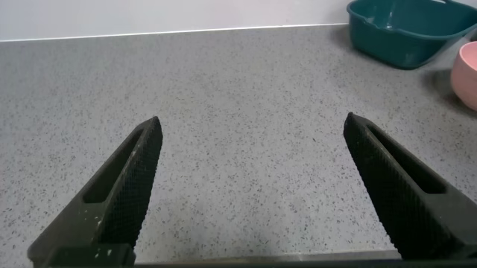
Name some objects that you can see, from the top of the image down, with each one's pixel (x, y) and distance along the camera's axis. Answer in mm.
1. teal plastic basin: [406, 34], 410 mm
2. pink cup: [463, 77], 360 mm

